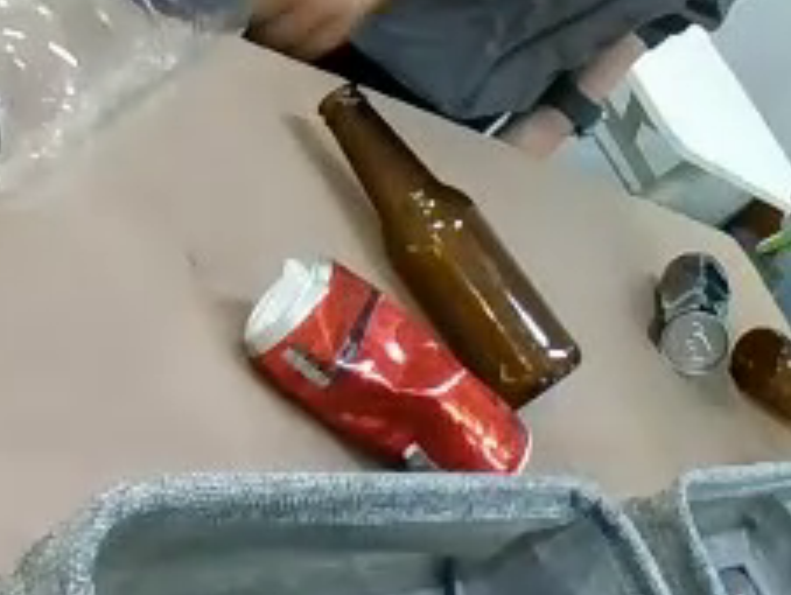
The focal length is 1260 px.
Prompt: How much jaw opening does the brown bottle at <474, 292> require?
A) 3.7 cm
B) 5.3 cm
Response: B)

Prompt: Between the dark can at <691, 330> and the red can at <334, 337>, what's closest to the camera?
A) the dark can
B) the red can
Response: B)

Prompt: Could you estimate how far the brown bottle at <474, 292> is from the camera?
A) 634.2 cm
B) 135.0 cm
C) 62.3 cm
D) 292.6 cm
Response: C)

